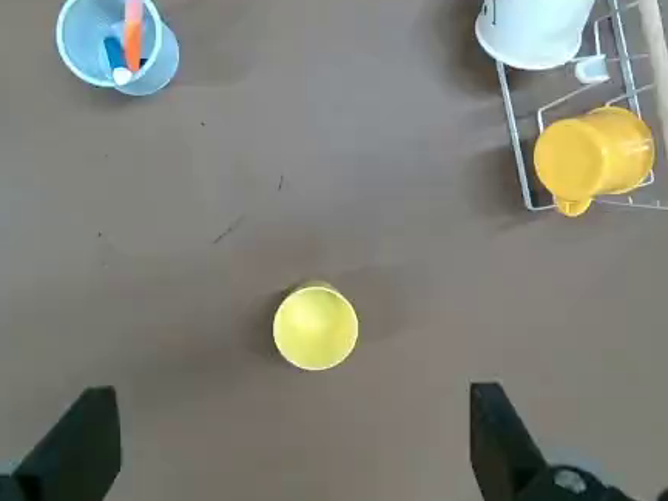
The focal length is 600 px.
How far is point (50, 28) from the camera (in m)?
0.60
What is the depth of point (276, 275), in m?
0.62
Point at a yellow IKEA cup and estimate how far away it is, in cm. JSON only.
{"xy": [313, 326], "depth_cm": 60.4}
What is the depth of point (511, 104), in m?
0.62
